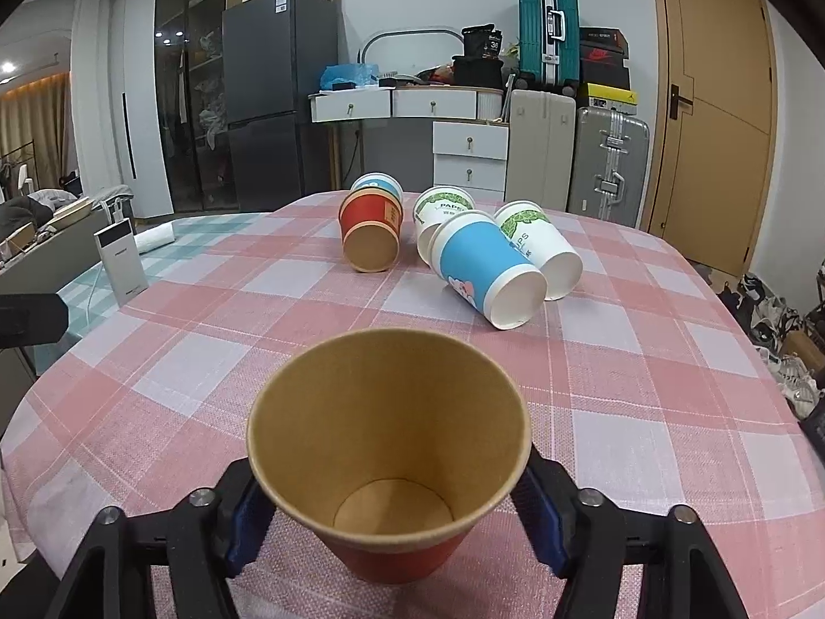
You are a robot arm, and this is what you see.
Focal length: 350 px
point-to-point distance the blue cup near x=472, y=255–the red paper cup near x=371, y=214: 12.6 centimeters
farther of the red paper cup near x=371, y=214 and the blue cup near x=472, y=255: the red paper cup
